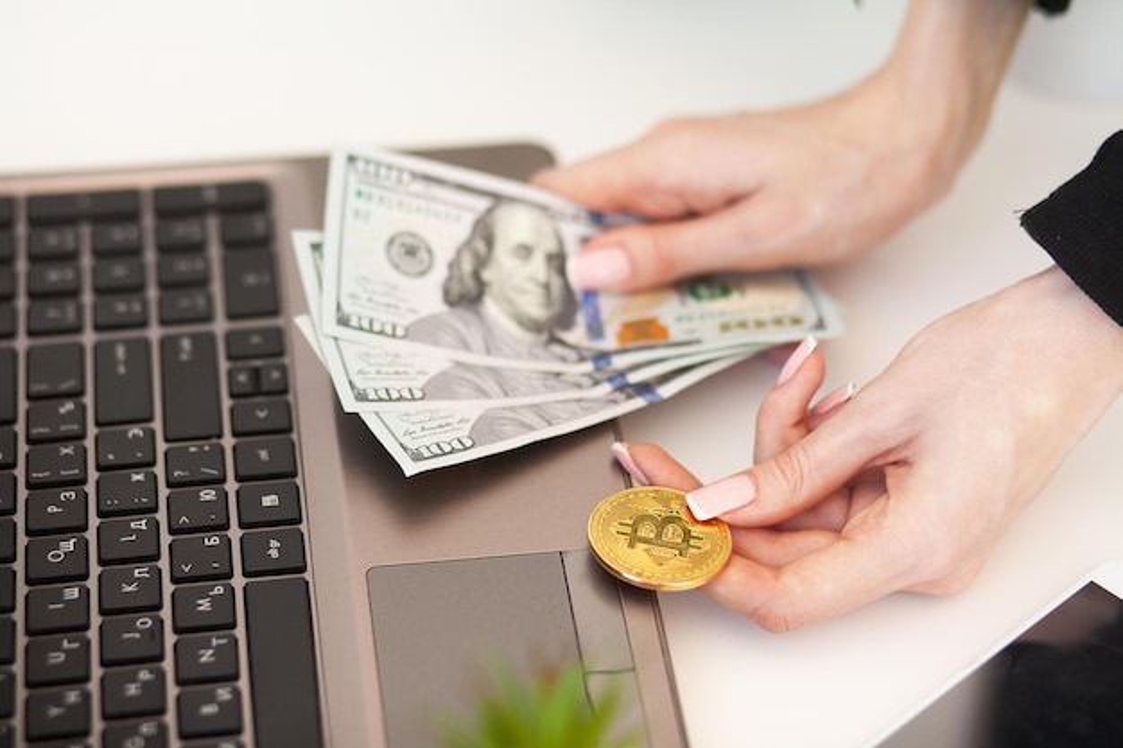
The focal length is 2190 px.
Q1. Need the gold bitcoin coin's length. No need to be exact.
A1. 4 centimeters.

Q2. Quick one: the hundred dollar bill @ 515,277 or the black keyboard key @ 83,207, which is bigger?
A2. The hundred dollar bill.

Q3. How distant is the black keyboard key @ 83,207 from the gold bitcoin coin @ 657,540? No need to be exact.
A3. 20 centimeters.

